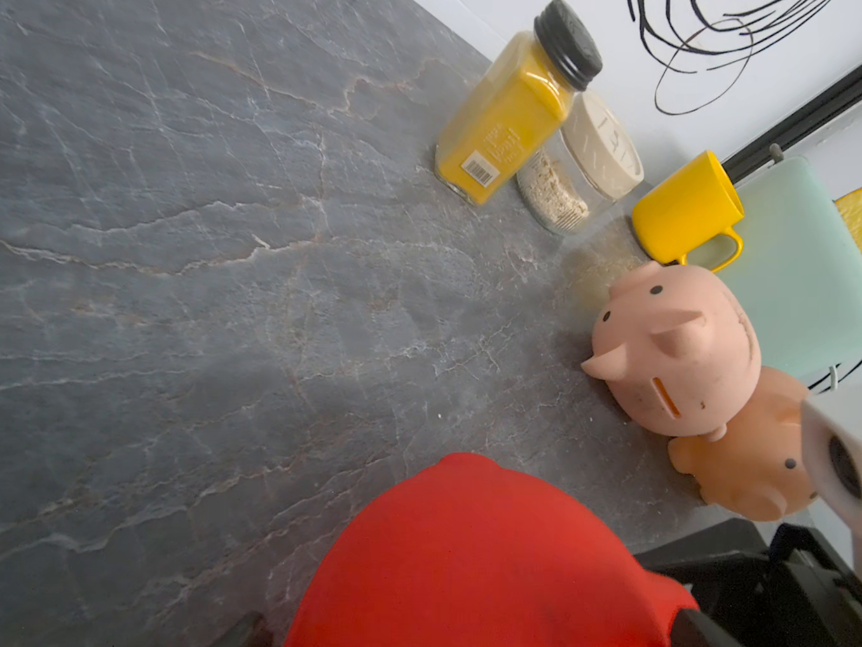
Depth-wise, of the peach-tan piggy bank at (749,473) and the yellow spice bottle, the nearer is the yellow spice bottle.
Depth-wise, of the beige lid and the pale pink piggy bank at (673,340), the nearer is the pale pink piggy bank.
The width of the yellow spice bottle is 5 centimetres.
Between the peach-tan piggy bank at (749,473) and the beige lid at (597,141), the distance is 25 centimetres.
